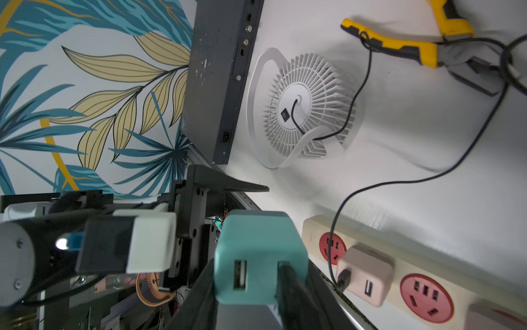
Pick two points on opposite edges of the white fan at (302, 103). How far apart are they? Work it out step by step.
Real size ≈ 12.7 cm
Edge pixels: (294, 58), (312, 158)
Size in the image = √((312 - 294)² + (158 - 58)²) = 102 px
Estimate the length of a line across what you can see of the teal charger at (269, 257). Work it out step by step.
Real size ≈ 3.7 cm
Edge pixels: (214, 256), (308, 258)
Size in the image = √((308 - 214)² + (258 - 256)²) = 94 px
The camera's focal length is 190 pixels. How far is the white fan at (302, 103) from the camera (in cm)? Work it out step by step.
Depth = focal length × real size / size in the image = 190 × 12.7 / 102 = 23.7 cm
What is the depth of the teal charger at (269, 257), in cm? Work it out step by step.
Depth = focal length × real size / size in the image = 190 × 3.7 / 94 = 7.5 cm
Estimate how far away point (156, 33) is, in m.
0.53
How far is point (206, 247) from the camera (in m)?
0.22
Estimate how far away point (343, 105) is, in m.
0.21
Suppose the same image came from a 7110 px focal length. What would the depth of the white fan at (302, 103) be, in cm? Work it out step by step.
Depth = focal length × real size / size in the image = 7110 × 12.7 / 102 = 885.3 cm
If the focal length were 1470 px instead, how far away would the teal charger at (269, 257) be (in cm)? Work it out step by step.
Depth = focal length × real size / size in the image = 1470 × 3.7 / 94 = 57.9 cm
